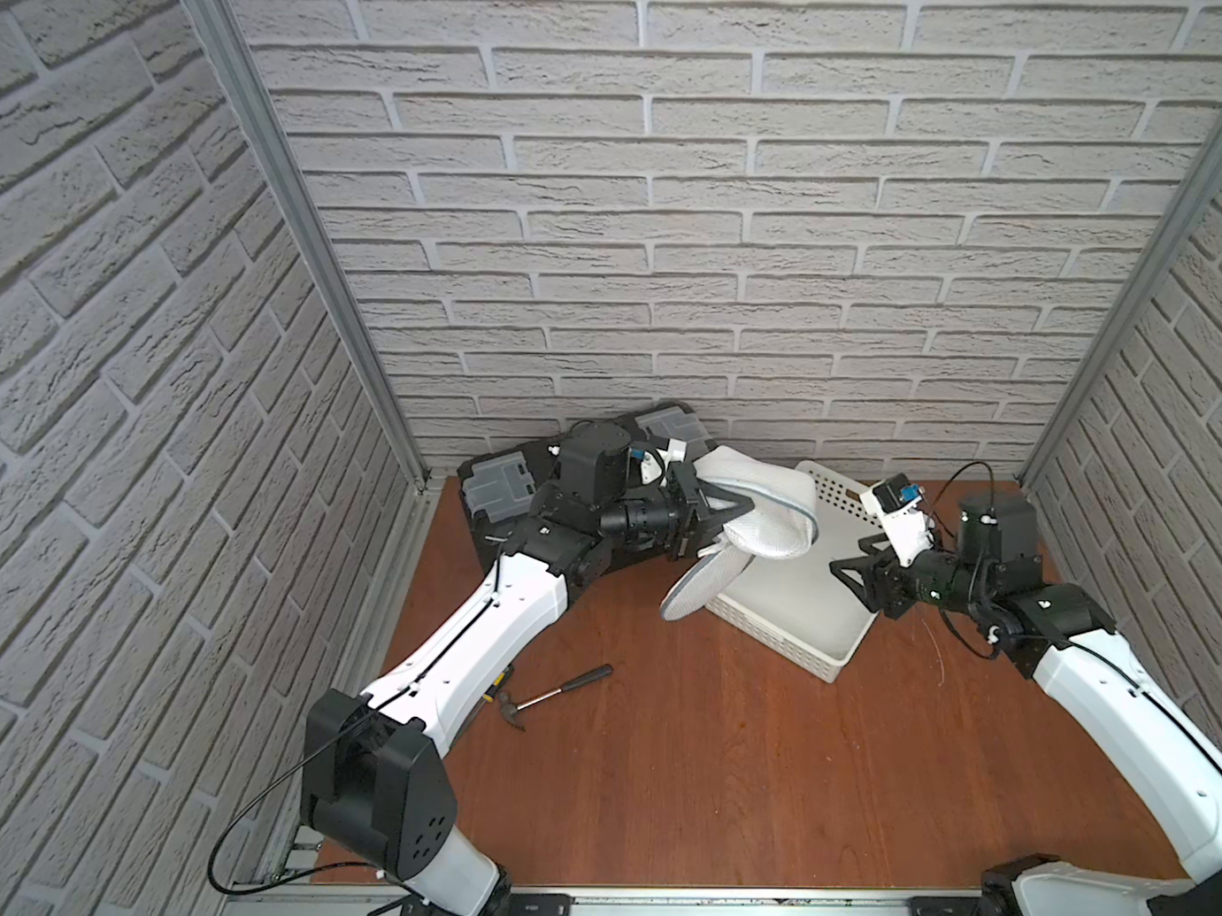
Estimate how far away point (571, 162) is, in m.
0.834
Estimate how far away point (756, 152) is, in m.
0.828
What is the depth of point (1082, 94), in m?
0.776
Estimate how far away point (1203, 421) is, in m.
0.846
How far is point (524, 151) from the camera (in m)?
0.826
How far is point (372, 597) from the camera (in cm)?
110.4
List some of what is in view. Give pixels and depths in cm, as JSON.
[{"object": "black handled hammer", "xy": [509, 704], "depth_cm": 92.7}]
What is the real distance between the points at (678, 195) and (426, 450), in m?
0.675
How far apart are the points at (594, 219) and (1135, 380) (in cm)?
84.6
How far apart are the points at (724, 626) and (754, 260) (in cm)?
55.2
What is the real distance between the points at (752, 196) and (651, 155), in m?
0.144
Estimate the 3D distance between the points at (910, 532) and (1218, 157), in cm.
65.0
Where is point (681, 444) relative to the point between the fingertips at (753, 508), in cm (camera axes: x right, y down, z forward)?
-8.2, -7.6, 2.6
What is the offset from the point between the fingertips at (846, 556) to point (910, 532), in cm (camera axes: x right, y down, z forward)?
4.2, -2.8, -10.7
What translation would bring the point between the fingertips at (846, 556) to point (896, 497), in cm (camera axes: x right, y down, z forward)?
2.3, -6.3, -12.2
